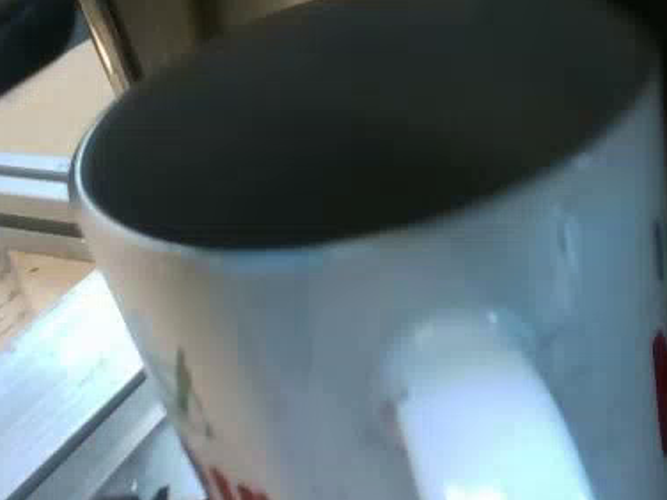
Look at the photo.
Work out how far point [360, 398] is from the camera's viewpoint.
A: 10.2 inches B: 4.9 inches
B
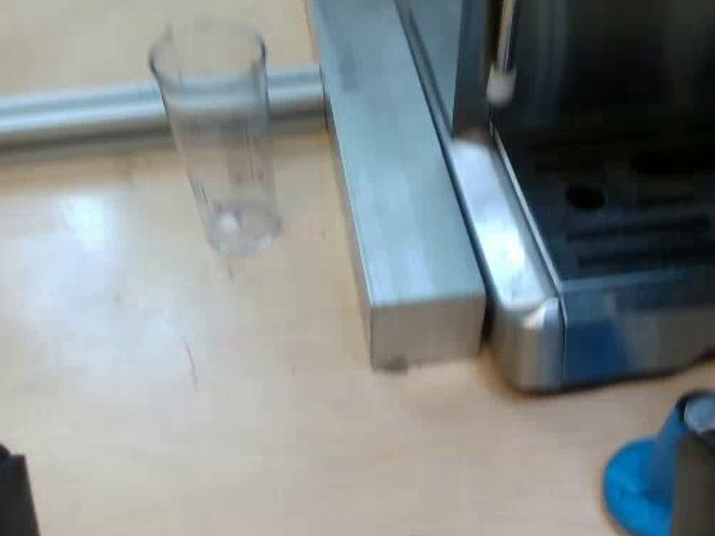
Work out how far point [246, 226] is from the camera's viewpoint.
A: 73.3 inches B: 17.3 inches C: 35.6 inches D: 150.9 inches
B
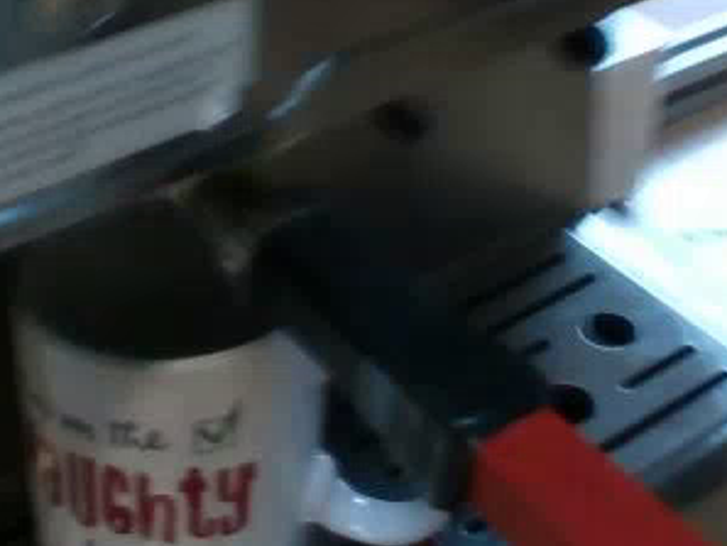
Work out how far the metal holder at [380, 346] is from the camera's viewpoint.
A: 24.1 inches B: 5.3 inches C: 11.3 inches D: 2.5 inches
C
